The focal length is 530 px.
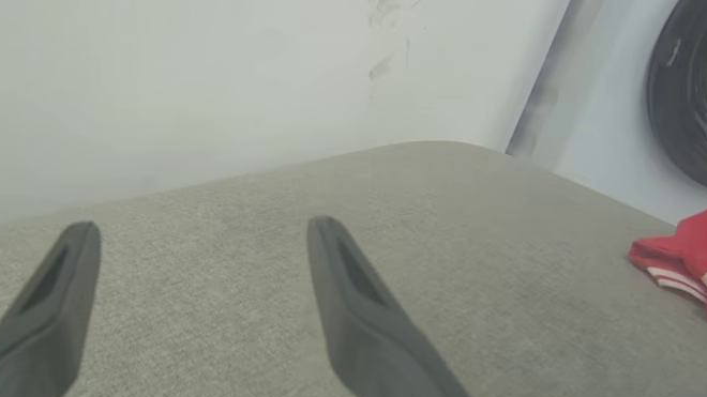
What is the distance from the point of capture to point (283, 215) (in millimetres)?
341

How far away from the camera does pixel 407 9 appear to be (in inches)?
28.96

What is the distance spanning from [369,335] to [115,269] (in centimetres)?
20.8

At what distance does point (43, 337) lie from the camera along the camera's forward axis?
0.068 metres

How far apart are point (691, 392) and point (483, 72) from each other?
2.392ft

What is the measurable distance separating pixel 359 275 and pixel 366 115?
69.8 cm

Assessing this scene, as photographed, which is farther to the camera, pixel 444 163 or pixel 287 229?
pixel 444 163

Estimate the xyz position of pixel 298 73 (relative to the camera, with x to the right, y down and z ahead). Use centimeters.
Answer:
(-6.7, -15.2, 63.8)

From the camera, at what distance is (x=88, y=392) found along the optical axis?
17.7cm

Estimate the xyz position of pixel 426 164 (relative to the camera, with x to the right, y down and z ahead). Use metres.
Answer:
(0.062, -0.031, 0.495)

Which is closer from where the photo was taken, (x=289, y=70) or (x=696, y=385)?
(x=696, y=385)

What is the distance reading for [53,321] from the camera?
70 millimetres

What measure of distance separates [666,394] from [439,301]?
0.347 feet

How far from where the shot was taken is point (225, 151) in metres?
0.606

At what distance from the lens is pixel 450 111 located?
936 mm

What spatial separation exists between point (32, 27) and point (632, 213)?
1.705ft

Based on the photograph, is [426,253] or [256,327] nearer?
[256,327]

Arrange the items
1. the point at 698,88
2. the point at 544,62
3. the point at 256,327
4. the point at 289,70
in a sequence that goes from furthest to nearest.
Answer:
the point at 544,62
the point at 698,88
the point at 289,70
the point at 256,327

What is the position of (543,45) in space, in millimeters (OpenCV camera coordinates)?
(332, -276, 1036)

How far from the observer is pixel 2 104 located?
15.17 inches

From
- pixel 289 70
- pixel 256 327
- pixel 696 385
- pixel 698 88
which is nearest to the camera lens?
pixel 256 327

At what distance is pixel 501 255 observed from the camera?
0.358m

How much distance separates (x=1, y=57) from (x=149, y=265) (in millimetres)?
256
